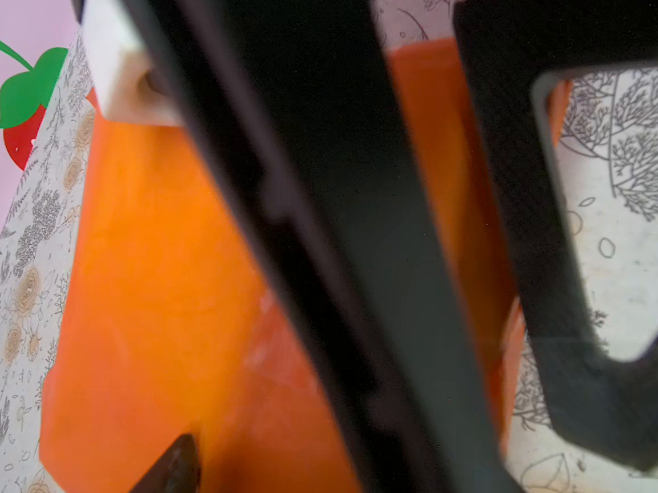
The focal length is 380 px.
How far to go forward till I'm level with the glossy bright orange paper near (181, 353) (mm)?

20

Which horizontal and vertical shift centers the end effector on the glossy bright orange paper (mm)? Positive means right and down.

-40, -13

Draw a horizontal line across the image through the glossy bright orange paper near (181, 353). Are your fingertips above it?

no

